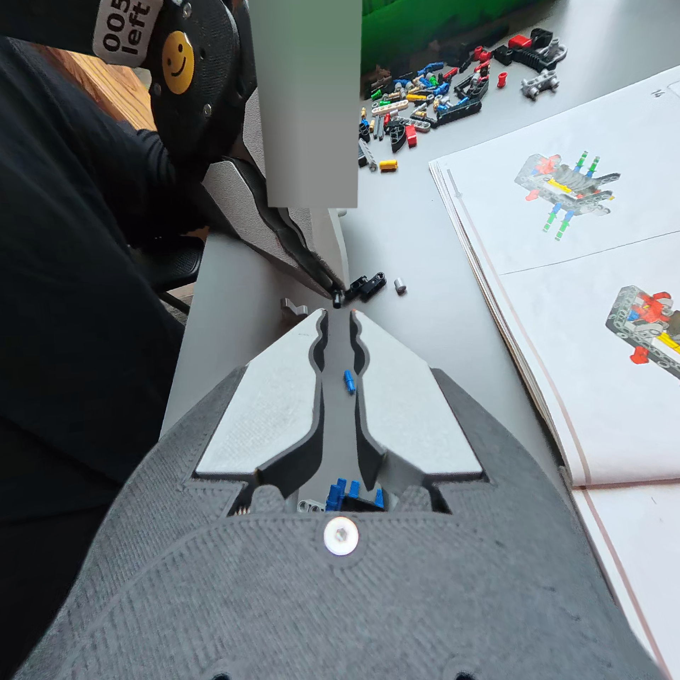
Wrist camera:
**Question:** How far is the surface at (242,159) to the surface at (233,443)? Answer in a sentence.
**Answer:** It comes to 160 mm.

**Question:** I want to know how far the surface at (11,412) is from the camera. Tell me briefly.
**Answer:** 196 mm or so.

**Question:** Tell me how far into the scene the surface at (233,443) sits, measured from the camera. Answer in a sentence.
**Answer:** I'd estimate 70 mm.

